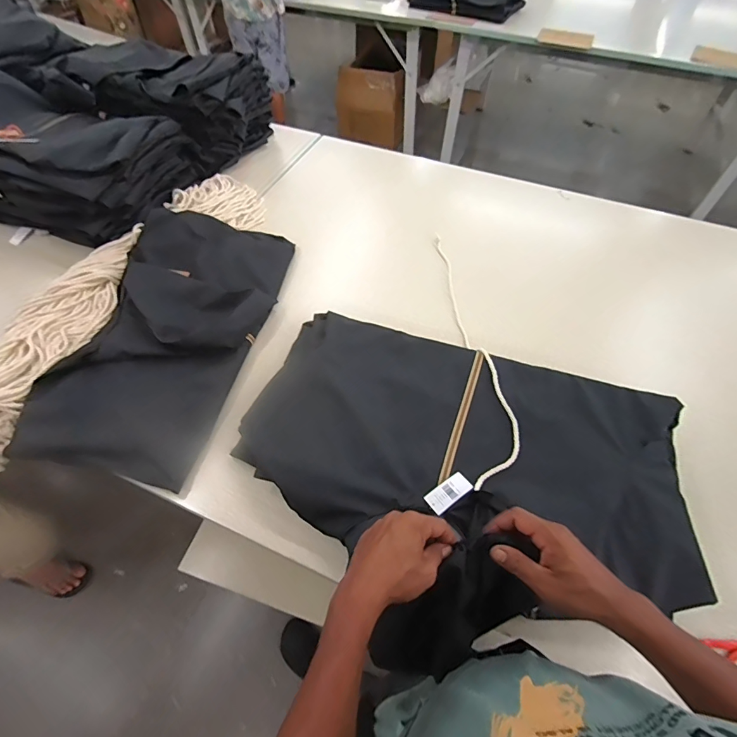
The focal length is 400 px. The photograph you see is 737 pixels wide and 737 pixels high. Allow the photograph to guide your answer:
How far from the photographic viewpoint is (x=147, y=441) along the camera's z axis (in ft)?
2.213

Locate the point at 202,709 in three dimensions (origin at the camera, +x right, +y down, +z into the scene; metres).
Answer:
(-0.452, 0.928, 1.089)

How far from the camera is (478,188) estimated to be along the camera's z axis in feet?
4.178

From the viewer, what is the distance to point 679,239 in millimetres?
1084

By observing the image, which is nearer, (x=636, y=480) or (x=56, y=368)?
(x=636, y=480)

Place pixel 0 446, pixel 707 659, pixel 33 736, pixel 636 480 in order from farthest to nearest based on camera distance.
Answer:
pixel 33 736 → pixel 0 446 → pixel 636 480 → pixel 707 659

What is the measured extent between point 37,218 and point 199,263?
0.408m

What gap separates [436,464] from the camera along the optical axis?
62.9 cm

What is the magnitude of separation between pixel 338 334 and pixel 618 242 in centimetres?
92.8

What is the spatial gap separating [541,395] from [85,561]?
1.397 meters

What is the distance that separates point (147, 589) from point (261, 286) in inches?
39.95

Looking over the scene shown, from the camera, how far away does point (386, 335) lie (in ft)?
2.493

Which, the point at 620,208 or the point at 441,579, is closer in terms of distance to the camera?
the point at 441,579

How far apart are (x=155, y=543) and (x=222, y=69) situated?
1.409 metres

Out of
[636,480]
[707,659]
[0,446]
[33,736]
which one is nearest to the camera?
[707,659]

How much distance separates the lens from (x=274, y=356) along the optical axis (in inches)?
31.70

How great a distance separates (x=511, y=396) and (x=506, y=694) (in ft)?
1.496

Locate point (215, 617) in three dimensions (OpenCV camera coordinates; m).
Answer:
(-0.454, 0.740, 1.189)

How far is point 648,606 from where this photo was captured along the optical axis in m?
0.381

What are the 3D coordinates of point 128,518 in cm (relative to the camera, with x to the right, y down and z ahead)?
(-73.3, 45.7, 122.1)

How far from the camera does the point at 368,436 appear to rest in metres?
0.640

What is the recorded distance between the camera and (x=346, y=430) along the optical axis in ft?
2.105
